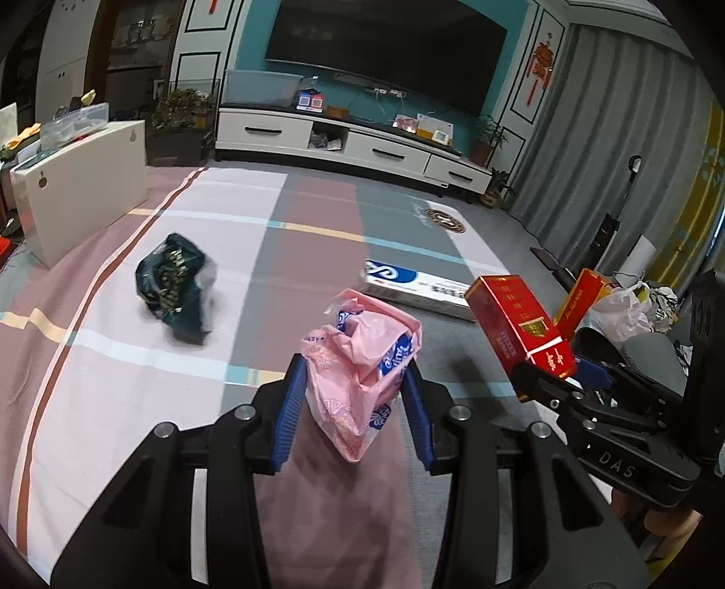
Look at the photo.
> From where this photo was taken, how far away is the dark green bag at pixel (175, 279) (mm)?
166 mm
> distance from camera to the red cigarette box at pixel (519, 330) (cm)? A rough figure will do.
15 cm
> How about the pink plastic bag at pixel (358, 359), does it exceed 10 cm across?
no
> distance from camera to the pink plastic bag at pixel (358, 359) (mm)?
109 mm
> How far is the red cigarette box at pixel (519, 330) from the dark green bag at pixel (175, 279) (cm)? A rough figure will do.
23 cm
